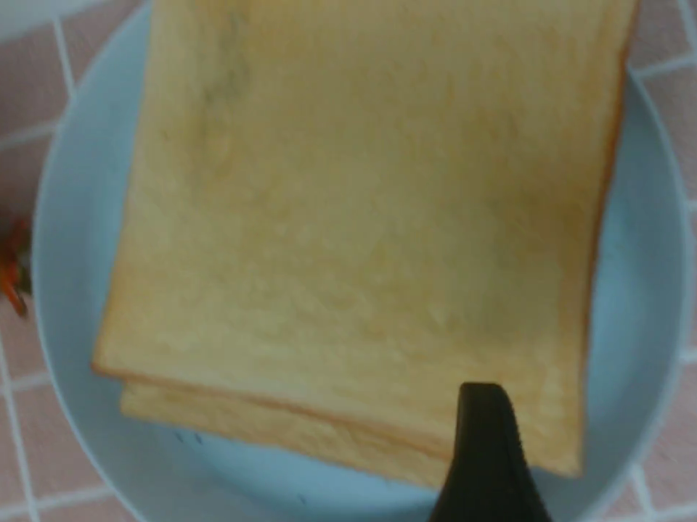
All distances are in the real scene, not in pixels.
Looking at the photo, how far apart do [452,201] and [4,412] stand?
181mm

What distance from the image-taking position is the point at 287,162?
157 mm

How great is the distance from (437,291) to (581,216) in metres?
0.035

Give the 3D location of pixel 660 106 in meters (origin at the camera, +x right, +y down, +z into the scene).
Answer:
(0.091, -0.045, 0.188)

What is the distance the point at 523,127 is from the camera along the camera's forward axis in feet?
0.472

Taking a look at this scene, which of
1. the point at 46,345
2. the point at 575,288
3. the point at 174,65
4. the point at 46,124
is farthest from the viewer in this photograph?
the point at 46,124

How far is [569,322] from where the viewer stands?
14.0 cm

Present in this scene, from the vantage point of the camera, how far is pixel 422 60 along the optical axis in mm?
150

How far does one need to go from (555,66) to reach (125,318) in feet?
0.385

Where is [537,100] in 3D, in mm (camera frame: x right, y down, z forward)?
(42, -35, 143)

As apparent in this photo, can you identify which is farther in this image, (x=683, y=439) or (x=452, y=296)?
(x=683, y=439)

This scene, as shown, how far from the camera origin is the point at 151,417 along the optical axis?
0.199 meters

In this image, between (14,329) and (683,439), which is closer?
(683,439)

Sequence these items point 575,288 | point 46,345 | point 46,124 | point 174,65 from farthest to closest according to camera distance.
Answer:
1. point 46,124
2. point 46,345
3. point 174,65
4. point 575,288

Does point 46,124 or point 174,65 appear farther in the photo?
point 46,124

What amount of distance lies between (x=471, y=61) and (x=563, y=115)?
0.024m

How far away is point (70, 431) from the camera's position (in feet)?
0.752

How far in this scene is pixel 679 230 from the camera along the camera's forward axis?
0.168 m

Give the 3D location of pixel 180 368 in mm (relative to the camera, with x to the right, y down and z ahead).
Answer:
(-40, 26, 160)

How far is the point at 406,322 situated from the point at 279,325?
0.030 m

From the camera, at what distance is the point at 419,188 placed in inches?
5.86

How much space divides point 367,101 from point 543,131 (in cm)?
4.1

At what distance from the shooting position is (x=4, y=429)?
0.236 metres
